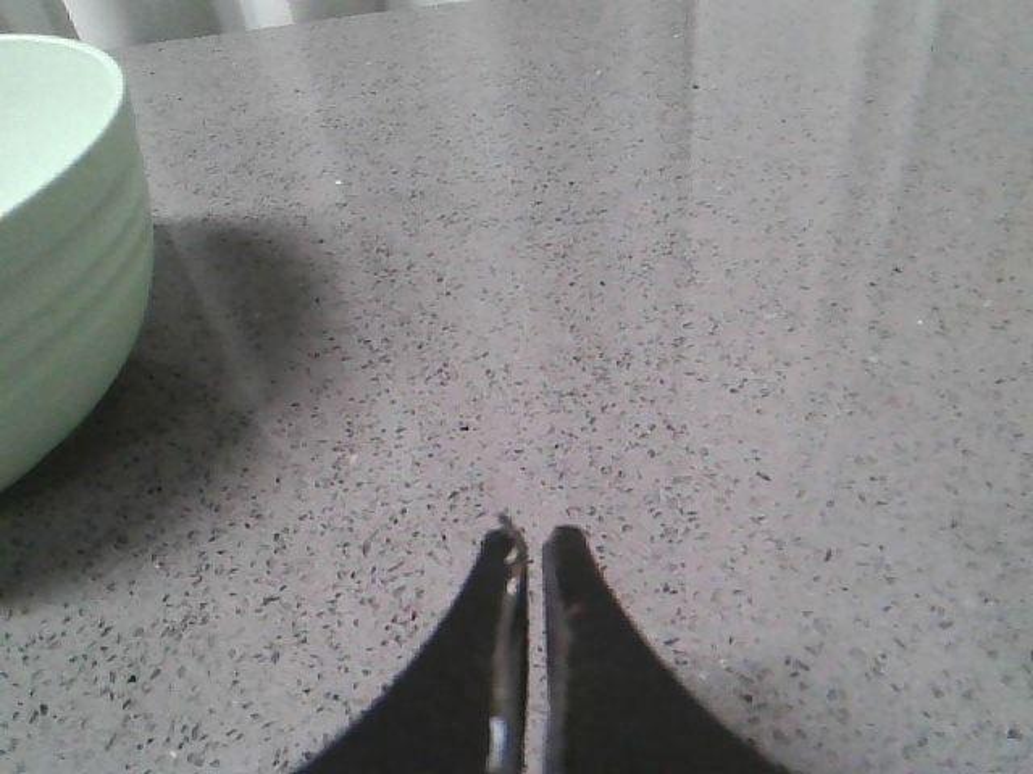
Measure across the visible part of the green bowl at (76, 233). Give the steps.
Physical size ~ 12.3 cm
Edge pixels: (76, 42), (76, 424)
Apparent size = 424 - 42 = 382 px
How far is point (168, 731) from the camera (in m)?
0.186
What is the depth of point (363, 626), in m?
0.201
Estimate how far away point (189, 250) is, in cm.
34.9
